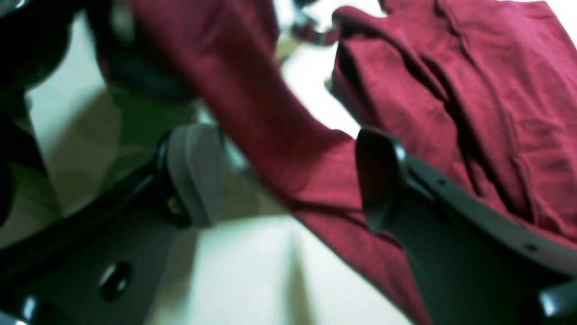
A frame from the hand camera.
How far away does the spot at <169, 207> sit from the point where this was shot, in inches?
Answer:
Close to 3.0 in.
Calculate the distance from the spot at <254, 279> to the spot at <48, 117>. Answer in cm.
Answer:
Just about 20.0 cm.
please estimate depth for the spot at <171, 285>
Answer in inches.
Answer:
The camera is 6.3 in from the spot at <171, 285>.
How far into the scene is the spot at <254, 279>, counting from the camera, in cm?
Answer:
Its depth is about 16.3 cm.
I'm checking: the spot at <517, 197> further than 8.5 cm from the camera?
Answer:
yes
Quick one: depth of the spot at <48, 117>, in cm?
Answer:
18.9 cm.
